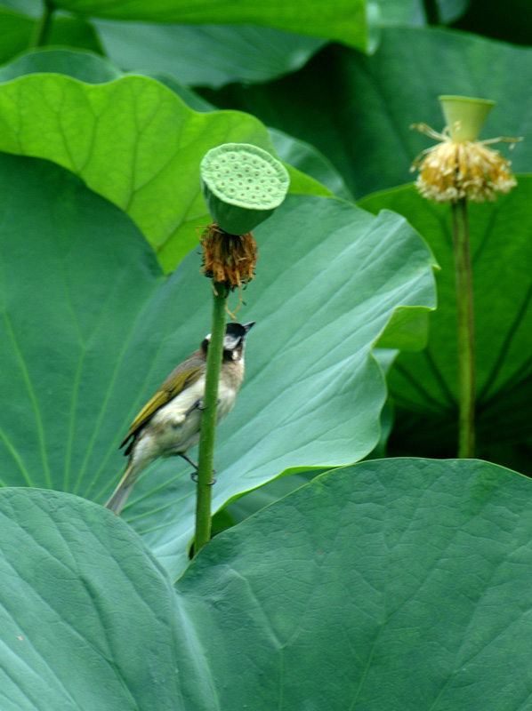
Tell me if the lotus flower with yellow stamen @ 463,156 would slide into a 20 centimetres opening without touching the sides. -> yes
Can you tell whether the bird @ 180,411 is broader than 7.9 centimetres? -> no
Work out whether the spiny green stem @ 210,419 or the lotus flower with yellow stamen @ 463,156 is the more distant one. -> the lotus flower with yellow stamen
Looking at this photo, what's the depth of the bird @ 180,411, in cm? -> about 117 centimetres
